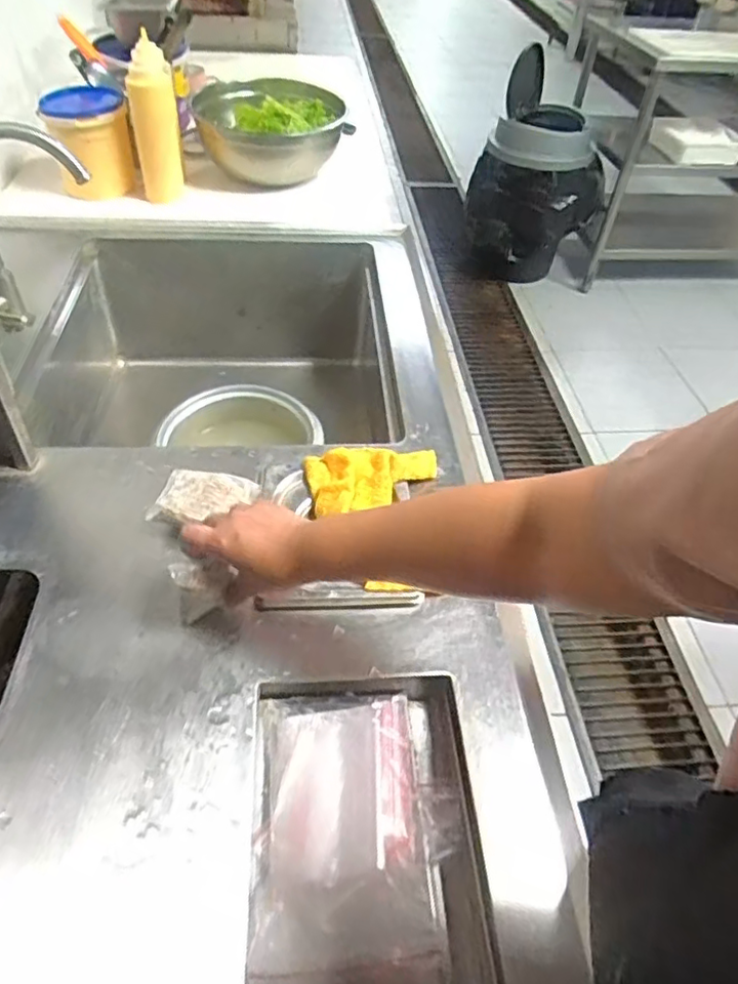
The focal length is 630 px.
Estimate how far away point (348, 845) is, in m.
0.460
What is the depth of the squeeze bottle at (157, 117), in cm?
123.6
